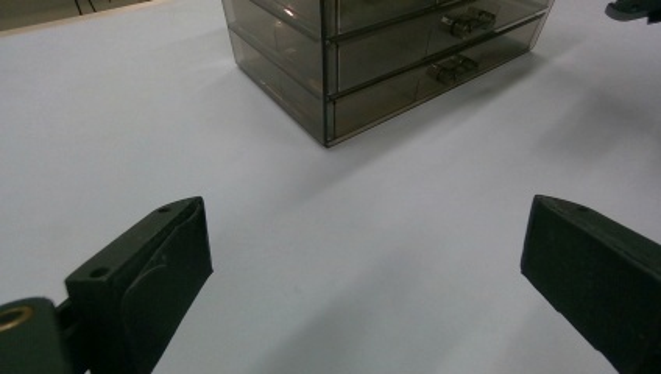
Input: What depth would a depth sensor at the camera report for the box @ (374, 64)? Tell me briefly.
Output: About 8.0 inches.
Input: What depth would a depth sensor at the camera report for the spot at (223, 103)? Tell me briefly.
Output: About 9.8 inches.
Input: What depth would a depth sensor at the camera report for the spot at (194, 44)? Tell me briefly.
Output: About 12.0 inches.
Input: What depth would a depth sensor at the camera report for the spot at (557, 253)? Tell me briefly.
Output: About 2.9 inches.
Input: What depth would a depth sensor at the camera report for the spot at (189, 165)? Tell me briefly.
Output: About 8.2 inches.
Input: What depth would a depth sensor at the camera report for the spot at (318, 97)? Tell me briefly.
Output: About 7.9 inches.
